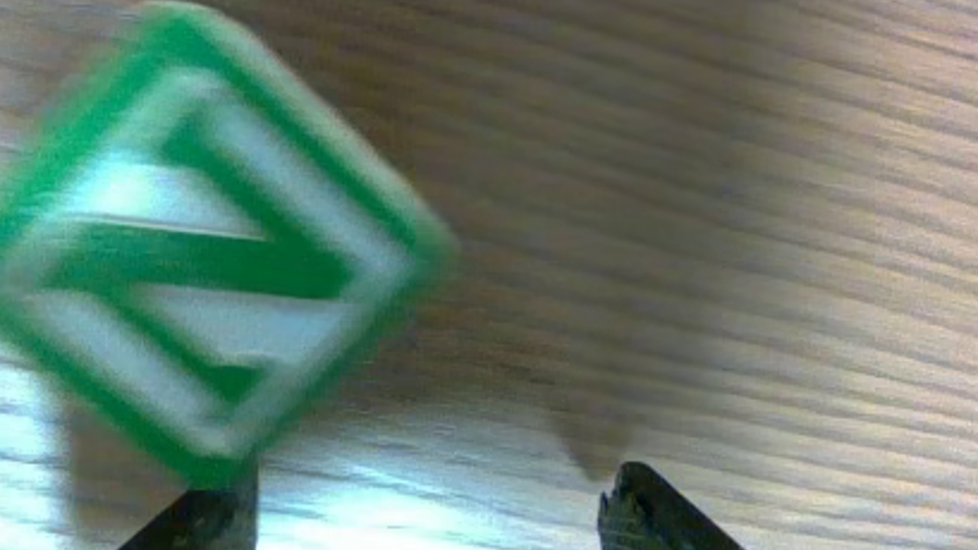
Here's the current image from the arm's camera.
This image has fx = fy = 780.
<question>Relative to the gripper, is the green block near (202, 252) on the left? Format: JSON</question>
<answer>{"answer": true}</answer>
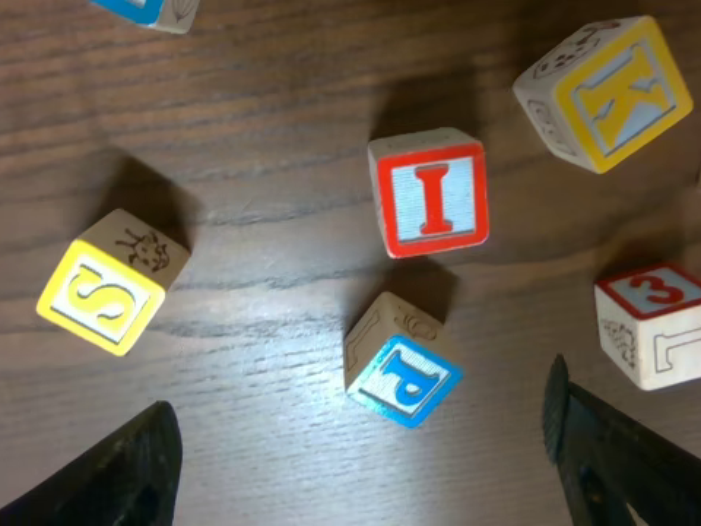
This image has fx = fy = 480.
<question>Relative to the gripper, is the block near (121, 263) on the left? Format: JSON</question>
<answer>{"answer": true}</answer>
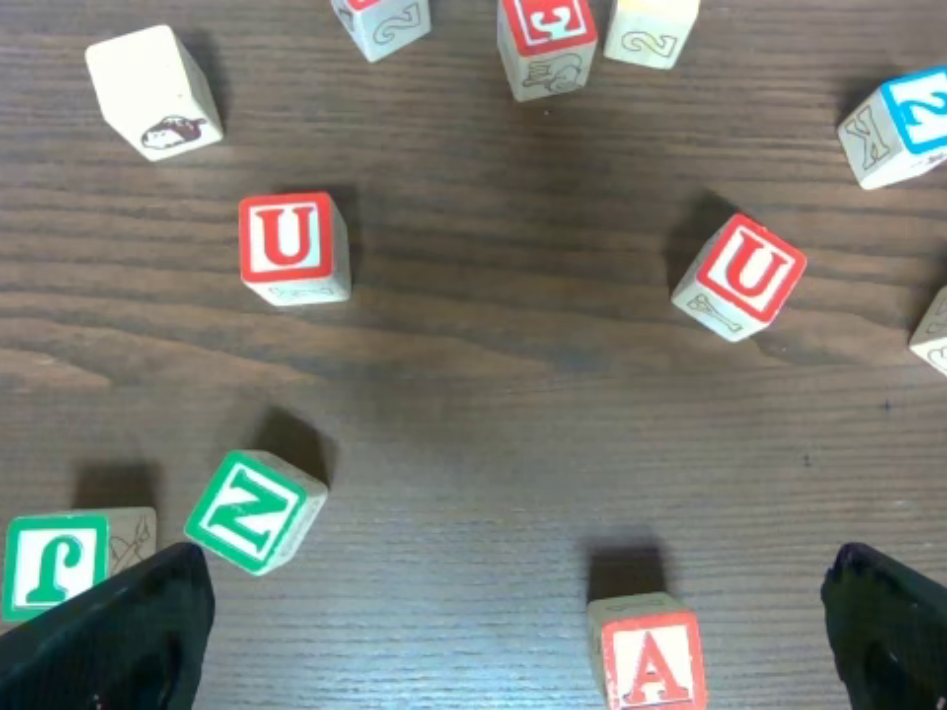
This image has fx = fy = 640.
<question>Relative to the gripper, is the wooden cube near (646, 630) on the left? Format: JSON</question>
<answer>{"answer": false}</answer>
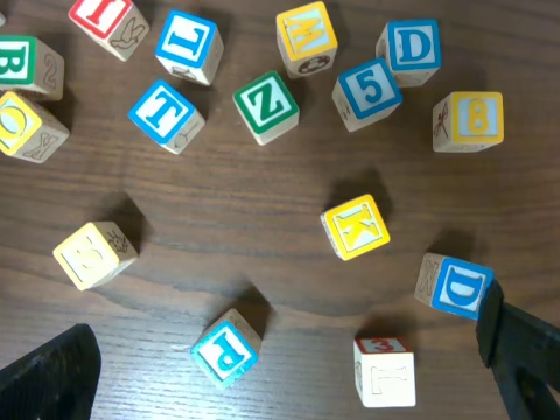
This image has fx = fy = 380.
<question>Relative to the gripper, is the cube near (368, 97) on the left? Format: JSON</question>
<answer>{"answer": false}</answer>
